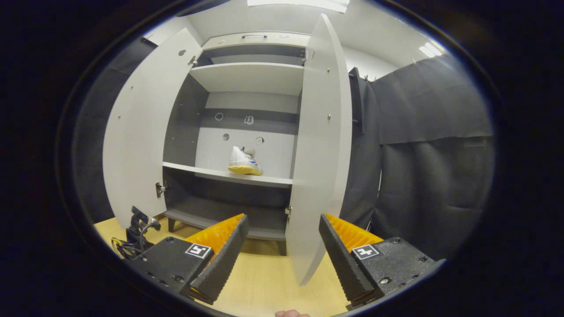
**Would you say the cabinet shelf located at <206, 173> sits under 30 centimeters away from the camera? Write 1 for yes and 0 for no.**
0

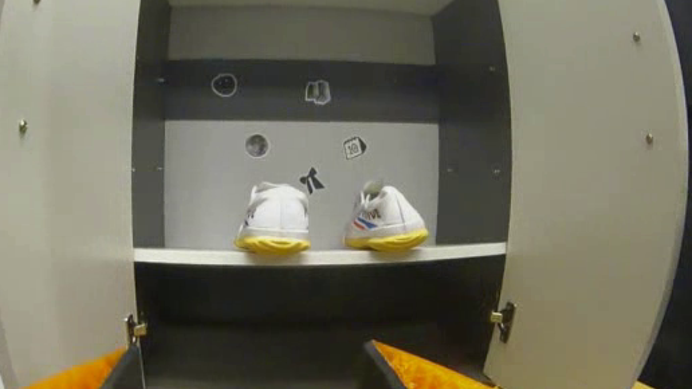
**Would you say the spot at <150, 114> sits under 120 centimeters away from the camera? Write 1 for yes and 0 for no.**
1

